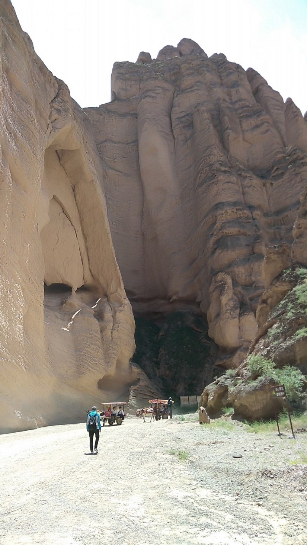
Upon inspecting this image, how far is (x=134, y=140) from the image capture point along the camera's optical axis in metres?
40.6

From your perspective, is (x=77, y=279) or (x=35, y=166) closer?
(x=35, y=166)

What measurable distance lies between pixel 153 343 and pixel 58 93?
61.7 ft

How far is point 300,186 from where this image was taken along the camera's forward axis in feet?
103

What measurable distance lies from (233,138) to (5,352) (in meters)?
29.8

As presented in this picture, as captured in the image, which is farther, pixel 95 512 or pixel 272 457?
pixel 272 457

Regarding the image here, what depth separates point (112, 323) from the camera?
75.0ft

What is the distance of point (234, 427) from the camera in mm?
8742

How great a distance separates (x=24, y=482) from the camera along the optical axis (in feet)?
17.1

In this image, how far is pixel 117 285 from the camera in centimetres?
2511

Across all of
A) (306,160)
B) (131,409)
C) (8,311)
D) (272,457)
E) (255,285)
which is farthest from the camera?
(306,160)

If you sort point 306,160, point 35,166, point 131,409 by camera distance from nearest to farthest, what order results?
point 35,166 < point 131,409 < point 306,160

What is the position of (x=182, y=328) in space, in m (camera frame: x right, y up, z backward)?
(2.28, -4.36, -30.80)

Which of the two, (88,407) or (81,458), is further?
(88,407)

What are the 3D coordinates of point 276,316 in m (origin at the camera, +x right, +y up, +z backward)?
(3.56, -1.26, -11.52)

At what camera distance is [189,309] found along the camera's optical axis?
32.4 metres

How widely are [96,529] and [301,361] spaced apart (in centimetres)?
693

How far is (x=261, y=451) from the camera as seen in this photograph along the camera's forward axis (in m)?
5.67

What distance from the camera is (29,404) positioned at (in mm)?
14062

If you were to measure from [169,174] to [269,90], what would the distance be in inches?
606

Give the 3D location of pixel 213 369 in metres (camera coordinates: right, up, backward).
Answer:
(4.19, -6.77, -27.58)

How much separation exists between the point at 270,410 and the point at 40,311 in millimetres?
11178

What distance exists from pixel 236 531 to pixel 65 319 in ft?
58.1
